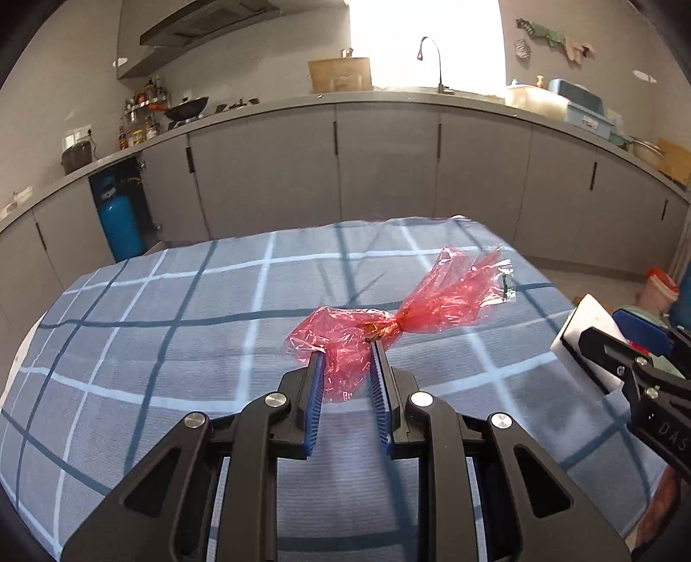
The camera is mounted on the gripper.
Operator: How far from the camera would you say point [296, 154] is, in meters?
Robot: About 1.072 meters.
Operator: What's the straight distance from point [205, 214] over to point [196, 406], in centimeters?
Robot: Looks like 142.9 centimeters.
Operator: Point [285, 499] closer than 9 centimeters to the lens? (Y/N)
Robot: N
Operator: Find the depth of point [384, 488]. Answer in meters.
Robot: About 0.131 meters.
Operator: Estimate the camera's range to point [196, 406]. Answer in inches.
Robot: Around 7.0 inches.
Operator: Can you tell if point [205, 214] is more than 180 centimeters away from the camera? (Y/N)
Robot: N
